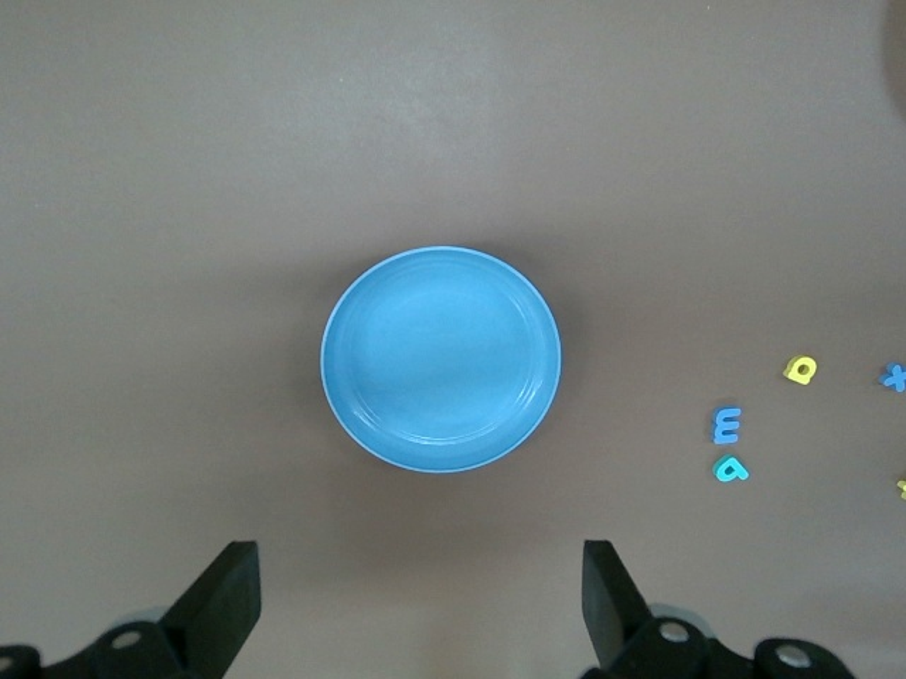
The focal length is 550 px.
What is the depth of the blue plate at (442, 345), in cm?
45.5
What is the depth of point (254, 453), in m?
0.487
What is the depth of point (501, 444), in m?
0.480
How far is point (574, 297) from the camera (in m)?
0.471
